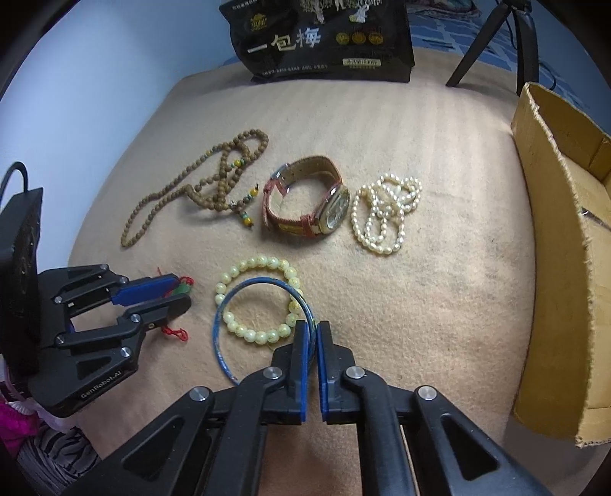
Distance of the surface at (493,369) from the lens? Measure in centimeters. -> 9.2 cm
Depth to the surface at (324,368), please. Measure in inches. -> 3.3 in
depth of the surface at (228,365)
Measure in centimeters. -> 13.6 cm
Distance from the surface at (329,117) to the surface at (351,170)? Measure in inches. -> 3.1 in
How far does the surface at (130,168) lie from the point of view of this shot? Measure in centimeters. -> 29.3 cm
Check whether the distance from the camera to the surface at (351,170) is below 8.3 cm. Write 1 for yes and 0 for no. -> 0
